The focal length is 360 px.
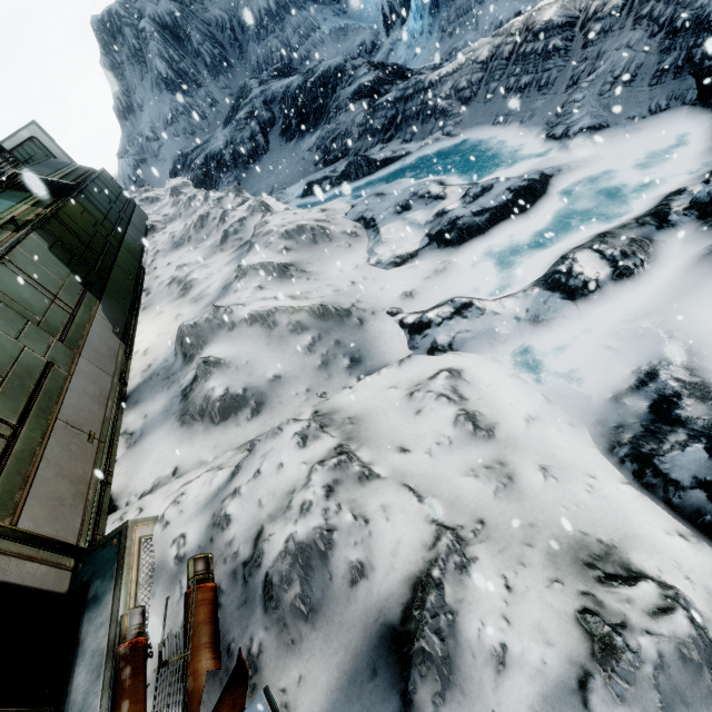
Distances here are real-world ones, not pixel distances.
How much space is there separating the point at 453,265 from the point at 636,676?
5968 mm

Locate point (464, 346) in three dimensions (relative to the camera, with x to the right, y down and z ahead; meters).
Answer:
(1.62, -0.14, 5.33)

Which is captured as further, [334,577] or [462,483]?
[462,483]

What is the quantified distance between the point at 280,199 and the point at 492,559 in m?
14.4

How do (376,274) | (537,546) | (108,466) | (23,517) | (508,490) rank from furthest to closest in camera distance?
1. (376,274)
2. (108,466)
3. (23,517)
4. (508,490)
5. (537,546)

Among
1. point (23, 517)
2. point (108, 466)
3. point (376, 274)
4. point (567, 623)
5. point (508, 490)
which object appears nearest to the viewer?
point (567, 623)

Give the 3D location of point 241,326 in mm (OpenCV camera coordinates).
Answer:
(-2123, -549, 6629)

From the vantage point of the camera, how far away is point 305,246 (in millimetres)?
8852

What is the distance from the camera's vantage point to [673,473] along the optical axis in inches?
123

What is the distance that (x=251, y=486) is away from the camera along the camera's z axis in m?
3.94

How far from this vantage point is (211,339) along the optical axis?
6574 millimetres

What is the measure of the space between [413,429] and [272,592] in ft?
7.05

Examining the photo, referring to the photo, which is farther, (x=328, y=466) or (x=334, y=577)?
(x=328, y=466)

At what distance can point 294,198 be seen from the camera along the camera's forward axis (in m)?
13.8

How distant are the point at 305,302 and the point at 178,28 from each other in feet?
110

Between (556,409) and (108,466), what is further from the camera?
(108,466)

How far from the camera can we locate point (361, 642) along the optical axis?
9.20 ft

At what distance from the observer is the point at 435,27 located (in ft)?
60.6

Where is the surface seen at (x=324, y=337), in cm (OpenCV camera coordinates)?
(-54, -31, 610)

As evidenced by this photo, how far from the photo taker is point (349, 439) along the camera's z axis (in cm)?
421

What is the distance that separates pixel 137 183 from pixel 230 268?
26.1 m

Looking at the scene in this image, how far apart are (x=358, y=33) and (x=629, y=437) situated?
33.4 m

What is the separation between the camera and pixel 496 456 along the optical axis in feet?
12.3
